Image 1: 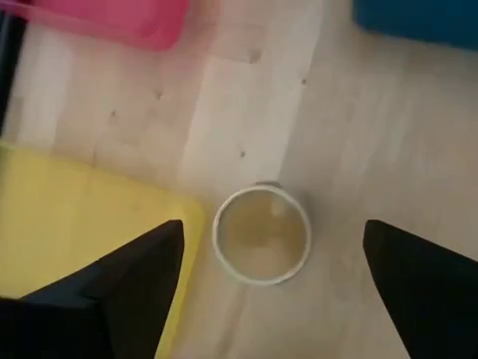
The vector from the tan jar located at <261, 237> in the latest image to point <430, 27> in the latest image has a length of 7.8 inches.
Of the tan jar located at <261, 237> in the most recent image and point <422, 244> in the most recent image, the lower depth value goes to point <422, 244> in the most recent image.
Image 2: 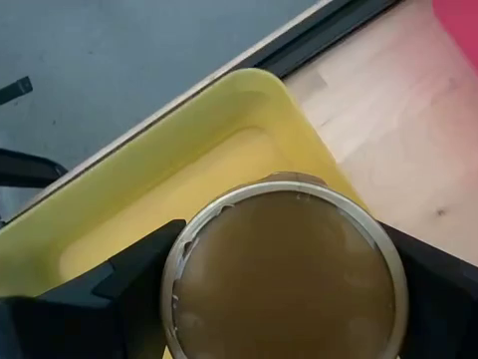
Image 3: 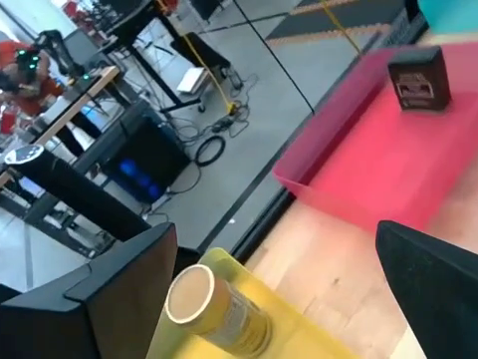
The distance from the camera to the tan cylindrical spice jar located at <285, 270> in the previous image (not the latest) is 3.0 inches.
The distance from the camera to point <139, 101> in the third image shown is 101.6 inches.
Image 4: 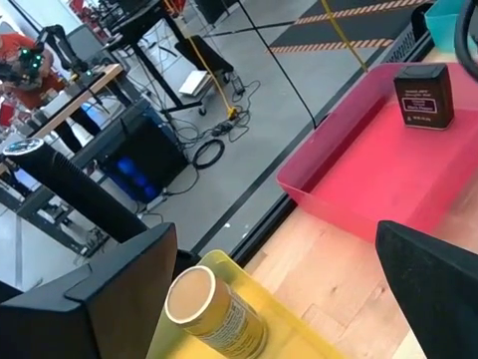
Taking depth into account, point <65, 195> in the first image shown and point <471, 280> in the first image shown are 13.9 inches apart.
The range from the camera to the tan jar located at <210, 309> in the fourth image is 11.2 inches.
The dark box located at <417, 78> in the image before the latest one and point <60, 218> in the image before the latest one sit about 118.4 inches from each other.
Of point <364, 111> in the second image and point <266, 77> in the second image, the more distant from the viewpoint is point <364, 111> in the second image.
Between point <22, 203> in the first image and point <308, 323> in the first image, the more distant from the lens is point <22, 203> in the first image.
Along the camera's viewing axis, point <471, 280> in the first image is 2.5 inches out.
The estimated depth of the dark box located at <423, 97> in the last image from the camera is 16.1 inches.
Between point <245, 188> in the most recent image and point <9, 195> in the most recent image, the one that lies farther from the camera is point <9, 195> in the most recent image.
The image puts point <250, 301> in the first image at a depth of 11.7 inches.
